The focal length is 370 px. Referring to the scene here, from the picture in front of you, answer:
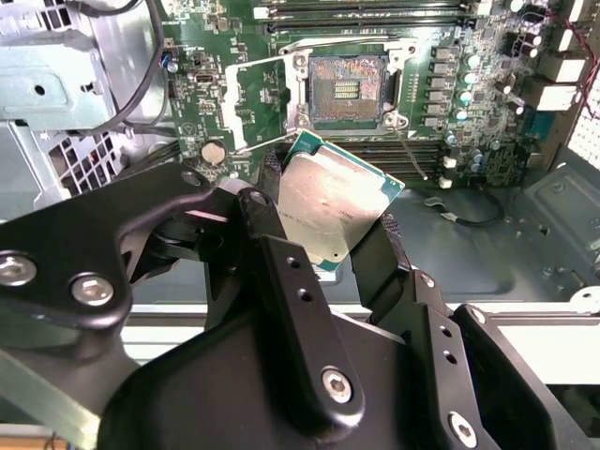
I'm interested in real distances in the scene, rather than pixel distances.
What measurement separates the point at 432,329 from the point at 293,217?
0.241 feet

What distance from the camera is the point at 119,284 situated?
67mm

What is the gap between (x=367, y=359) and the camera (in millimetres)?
82

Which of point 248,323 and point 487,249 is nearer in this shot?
point 248,323

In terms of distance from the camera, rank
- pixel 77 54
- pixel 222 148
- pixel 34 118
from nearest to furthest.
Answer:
pixel 77 54 → pixel 34 118 → pixel 222 148

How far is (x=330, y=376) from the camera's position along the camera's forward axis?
0.065 meters

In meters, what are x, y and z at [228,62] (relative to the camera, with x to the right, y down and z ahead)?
(-0.054, -0.122, 0.283)

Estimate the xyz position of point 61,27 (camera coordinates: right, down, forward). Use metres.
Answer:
(-0.170, -0.139, 0.263)

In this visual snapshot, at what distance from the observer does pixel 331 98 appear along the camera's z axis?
0.962 feet

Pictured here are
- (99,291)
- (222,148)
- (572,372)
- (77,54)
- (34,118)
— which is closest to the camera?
(99,291)

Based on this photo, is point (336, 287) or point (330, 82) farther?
point (330, 82)

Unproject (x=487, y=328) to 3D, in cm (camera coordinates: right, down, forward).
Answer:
(5.6, 3.2, 10.9)

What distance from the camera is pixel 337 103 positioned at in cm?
29.5

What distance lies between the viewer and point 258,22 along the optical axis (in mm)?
266

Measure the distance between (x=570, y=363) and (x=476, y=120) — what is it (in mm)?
190

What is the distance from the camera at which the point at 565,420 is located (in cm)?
8.6

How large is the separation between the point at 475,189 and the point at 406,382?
0.295m

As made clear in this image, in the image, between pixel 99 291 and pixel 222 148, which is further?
pixel 222 148

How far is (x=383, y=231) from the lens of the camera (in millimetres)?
146

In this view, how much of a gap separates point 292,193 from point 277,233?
0.044 meters

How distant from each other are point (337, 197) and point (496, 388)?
8.1 cm

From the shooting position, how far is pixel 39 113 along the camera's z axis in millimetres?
225
